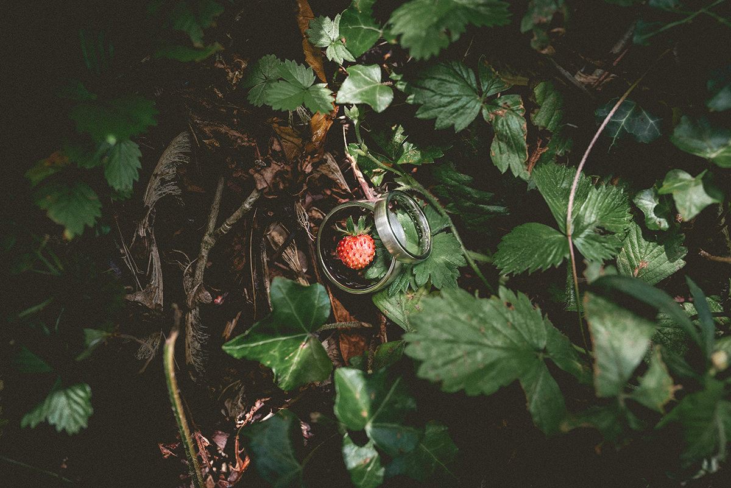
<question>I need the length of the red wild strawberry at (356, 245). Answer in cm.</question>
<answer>1.3</answer>
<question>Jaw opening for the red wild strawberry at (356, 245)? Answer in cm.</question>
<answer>0.9</answer>
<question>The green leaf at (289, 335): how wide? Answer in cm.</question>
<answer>2.1</answer>
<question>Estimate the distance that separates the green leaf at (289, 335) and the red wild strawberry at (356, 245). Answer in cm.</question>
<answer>2.7</answer>
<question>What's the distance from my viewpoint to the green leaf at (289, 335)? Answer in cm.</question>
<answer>8.4</answer>
